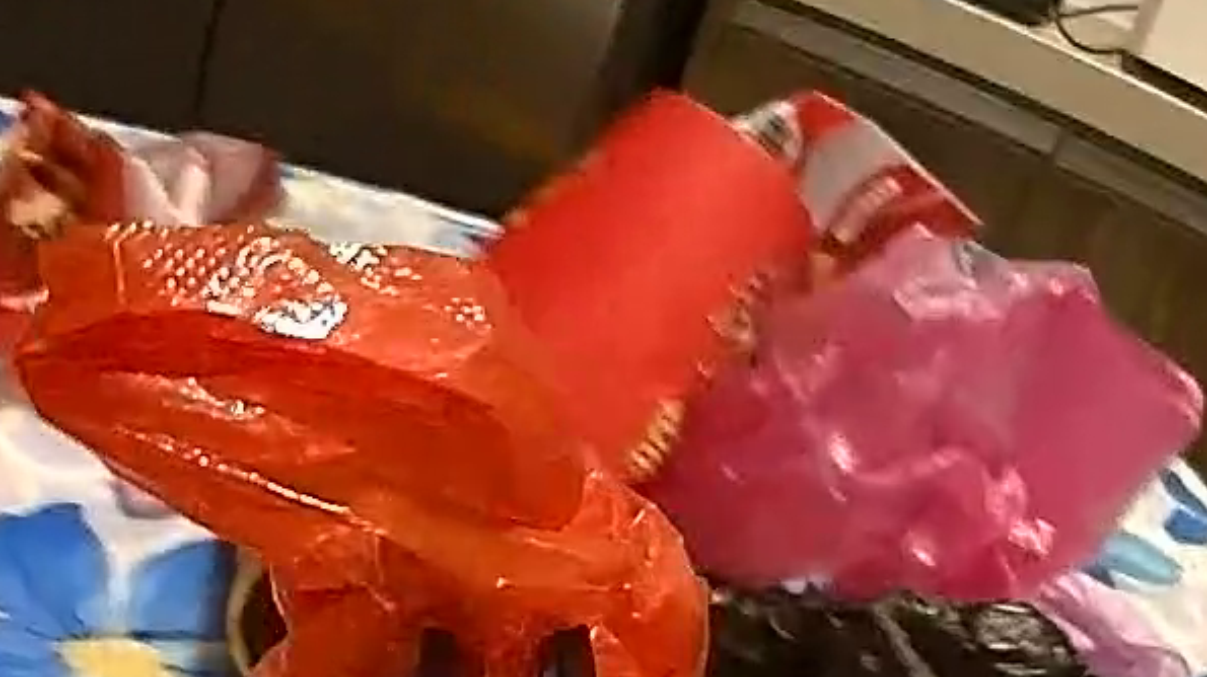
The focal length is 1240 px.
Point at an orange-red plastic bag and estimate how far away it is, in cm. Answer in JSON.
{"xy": [345, 414], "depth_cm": 10.7}
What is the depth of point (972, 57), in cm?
92.7
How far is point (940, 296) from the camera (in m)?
0.26
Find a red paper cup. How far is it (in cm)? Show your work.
Pixel: (640, 268)
Edges: (542, 189), (739, 346)
Apparent size = √((739 - 542)² + (346 - 189)²) = 252 px
Actual size ≈ 5.5 cm
Distance from the camera = focal length × actual size / apparent size = 1240 × 5.5 / 252 = 27.1 cm
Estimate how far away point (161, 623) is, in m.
0.25
